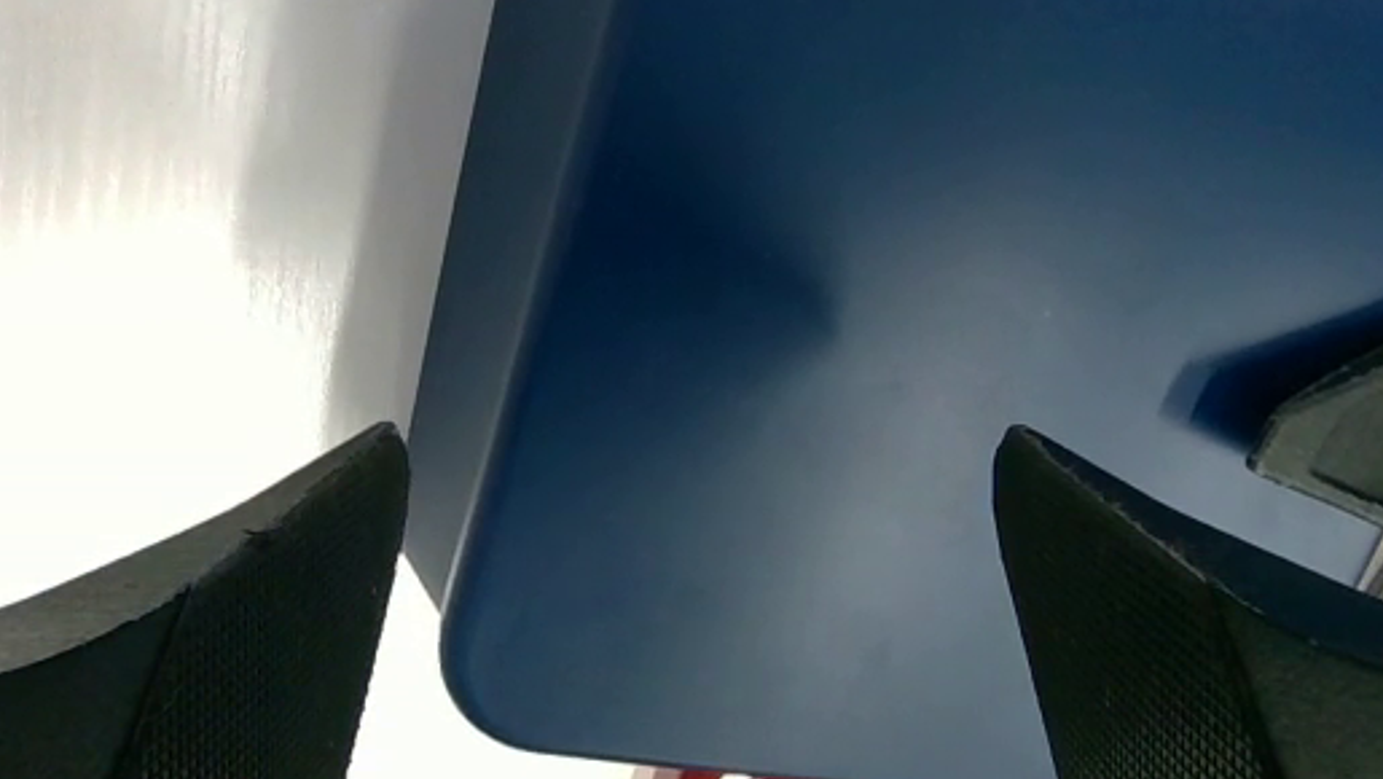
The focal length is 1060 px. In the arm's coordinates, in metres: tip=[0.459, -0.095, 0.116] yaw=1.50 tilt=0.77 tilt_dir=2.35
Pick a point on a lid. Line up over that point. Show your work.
Lid: pixel (989, 269)
Where the gripper would land: (642, 415)
Offset right in the picture ≈ 0.055 m
Offset up in the picture ≈ 0.019 m
Picture right, in the arm's axes = (cos(yaw), sin(yaw)) = (cos(1.50), sin(1.50)) = (0.071, 0.997)
Picture up, in the arm's axes = (-sin(yaw), cos(yaw)) = (-0.997, 0.071)
Move = offset right × picture right + offset up × picture up = 0.055 × (0.071, 0.997) + 0.019 × (-0.997, 0.071) = (-0.015, 0.056) m
Target = tip + move = (0.459, -0.095) + (-0.015, 0.056) = (0.444, -0.039) m
Distance to move = √((-0.015)² + 0.056²) = 0.058 m
Lined up before the move (within 0.02 m)? 0.058 ≥ 0.02, so no
